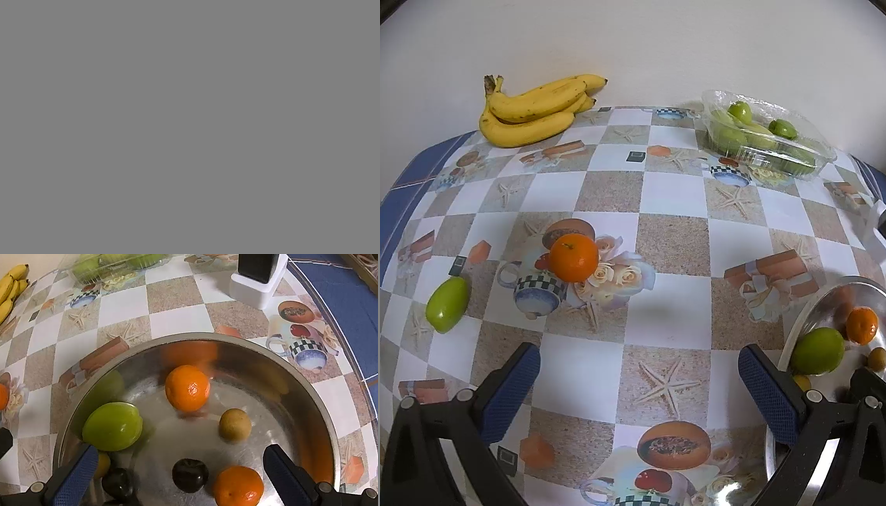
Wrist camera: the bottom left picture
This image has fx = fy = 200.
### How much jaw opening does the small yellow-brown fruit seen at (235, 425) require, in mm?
25 mm

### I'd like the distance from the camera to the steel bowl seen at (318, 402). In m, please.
0.123 m

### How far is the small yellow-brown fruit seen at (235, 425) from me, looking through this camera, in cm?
13.8 cm

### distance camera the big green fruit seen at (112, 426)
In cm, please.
14.0 cm

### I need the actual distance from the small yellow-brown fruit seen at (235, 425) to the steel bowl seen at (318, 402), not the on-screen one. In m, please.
0.070 m

